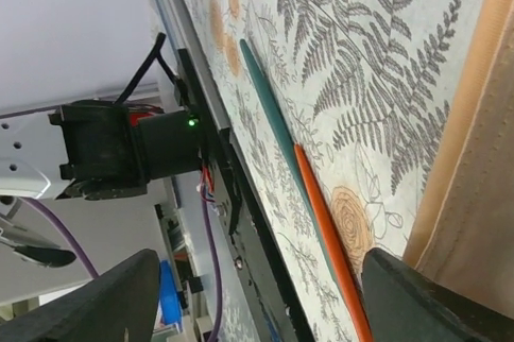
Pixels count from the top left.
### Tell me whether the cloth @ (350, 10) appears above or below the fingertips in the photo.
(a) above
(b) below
(a) above

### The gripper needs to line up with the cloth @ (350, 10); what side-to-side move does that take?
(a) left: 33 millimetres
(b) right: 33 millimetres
(b) right: 33 millimetres

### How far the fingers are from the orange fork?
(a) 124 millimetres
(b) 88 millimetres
(b) 88 millimetres

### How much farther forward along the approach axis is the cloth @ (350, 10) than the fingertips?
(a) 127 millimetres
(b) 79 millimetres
(b) 79 millimetres

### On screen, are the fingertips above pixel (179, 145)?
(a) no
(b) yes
(a) no

